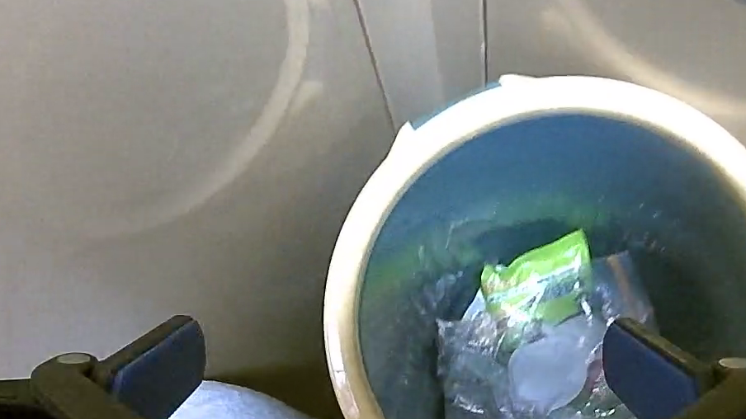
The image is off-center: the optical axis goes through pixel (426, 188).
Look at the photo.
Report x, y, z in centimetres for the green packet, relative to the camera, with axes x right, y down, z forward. 11.9, 9.8, 53.7
